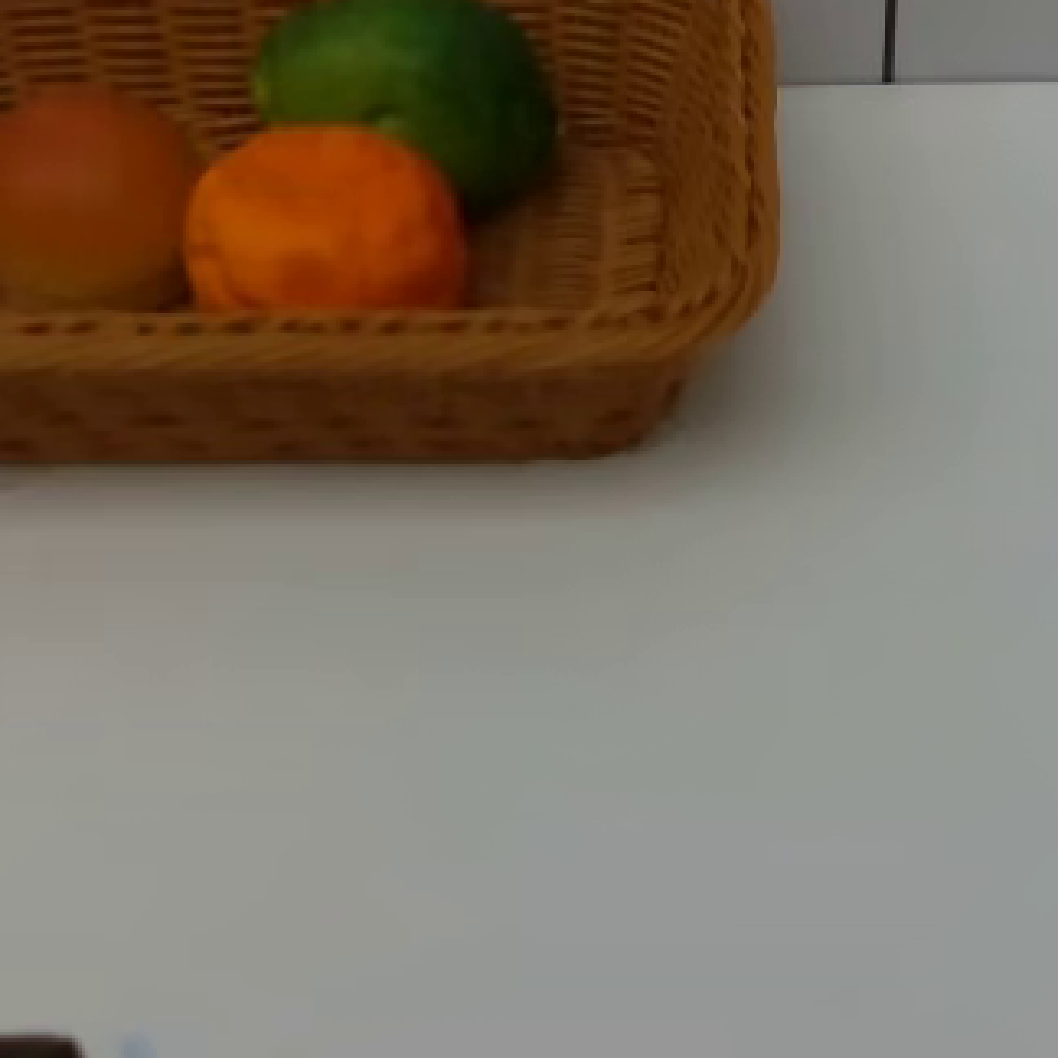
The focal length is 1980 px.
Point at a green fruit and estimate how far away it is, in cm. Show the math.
Pixel: (422, 63)
Endpoints: (281, 20), (553, 140)
Size in pixels = √((553 - 281)² + (140 - 20)²) = 297 px
Actual size ≈ 8.8 cm
Depth = focal length · actual size / size in pixels = 1980 · 8.8 / 297 = 58.7 cm
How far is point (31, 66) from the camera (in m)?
0.647
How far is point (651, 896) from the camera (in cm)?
46.1
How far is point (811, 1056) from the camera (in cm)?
43.2
